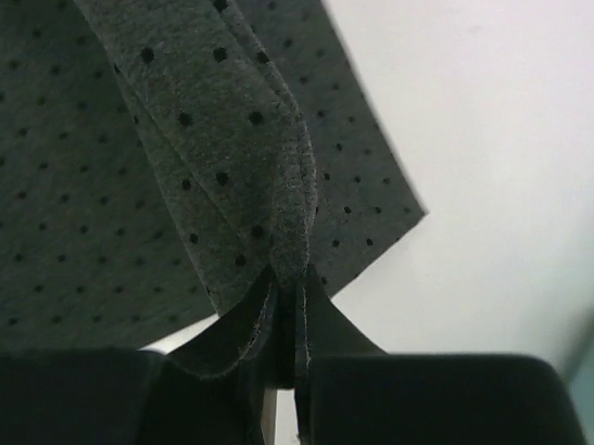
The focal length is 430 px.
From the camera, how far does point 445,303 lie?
320 millimetres

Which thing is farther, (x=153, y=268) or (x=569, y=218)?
(x=569, y=218)

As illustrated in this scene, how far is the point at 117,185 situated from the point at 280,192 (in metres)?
0.151

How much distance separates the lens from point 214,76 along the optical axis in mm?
158

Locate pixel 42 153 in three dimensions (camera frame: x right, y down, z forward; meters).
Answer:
(-0.150, -0.041, 0.253)

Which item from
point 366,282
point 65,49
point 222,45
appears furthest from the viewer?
point 366,282

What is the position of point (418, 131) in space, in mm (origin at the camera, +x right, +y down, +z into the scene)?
(86, -64, 299)

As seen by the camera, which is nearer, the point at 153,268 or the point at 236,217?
the point at 236,217

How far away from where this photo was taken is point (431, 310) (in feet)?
1.047

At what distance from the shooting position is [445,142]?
304 millimetres

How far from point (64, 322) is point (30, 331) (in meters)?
0.019

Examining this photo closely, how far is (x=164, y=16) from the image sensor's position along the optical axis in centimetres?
15.9

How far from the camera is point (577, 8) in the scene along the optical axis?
311mm

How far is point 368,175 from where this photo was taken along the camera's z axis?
0.940 feet

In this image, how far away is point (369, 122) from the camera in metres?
0.286

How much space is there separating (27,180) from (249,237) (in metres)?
0.169

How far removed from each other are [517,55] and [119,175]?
28.7 centimetres

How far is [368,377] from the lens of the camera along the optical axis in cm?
3.2

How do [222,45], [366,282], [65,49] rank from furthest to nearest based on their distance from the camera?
[366,282] → [65,49] → [222,45]

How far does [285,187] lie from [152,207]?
14.2 cm

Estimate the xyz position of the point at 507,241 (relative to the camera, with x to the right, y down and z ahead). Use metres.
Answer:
(0.161, 0.015, 0.324)

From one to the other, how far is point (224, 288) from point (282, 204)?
0.045m
